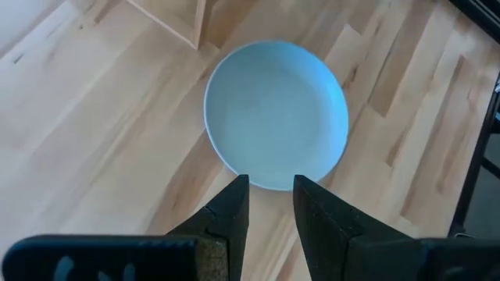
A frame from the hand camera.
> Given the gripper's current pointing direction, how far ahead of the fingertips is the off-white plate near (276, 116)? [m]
The approach depth from the fingertips to the off-white plate near (276, 116) is about 0.24 meters.
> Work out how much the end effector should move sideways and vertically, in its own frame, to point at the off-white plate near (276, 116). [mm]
The alignment correction needed for the off-white plate near (276, 116) in the tool frame is 23 millimeters to the right and 30 millimeters down.
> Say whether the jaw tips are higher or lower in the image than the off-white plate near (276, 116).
In the image, the jaw tips appear lower than the off-white plate near (276, 116).
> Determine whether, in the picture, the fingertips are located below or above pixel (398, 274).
The fingertips appear above pixel (398, 274) in the picture.
